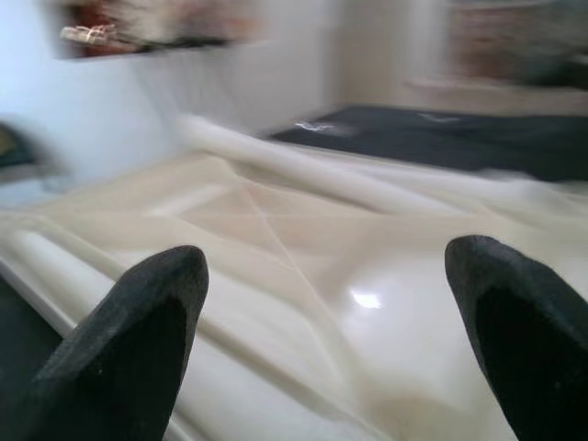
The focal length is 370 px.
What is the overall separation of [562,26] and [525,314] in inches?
41.16

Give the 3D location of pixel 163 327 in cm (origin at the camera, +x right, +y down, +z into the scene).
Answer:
(-2.6, 2.1, 7.3)

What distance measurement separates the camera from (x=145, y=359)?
67 mm

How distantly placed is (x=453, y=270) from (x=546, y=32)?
102.4 cm

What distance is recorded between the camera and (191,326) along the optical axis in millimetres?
85

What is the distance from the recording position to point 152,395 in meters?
0.068

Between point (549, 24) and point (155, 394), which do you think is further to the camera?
point (549, 24)

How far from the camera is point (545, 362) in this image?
65mm

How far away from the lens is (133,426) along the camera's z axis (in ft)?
0.209

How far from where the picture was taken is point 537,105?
0.830m

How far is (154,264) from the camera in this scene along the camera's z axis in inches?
3.20

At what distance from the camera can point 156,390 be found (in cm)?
6.9

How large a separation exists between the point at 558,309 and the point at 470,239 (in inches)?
1.02

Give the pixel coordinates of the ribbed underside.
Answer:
[303, 249]

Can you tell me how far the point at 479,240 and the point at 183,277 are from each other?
2.69 inches

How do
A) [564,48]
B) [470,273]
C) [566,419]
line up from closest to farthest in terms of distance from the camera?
1. [566,419]
2. [470,273]
3. [564,48]

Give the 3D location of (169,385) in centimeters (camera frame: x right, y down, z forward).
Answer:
(-2.5, 3.3, 7.3)
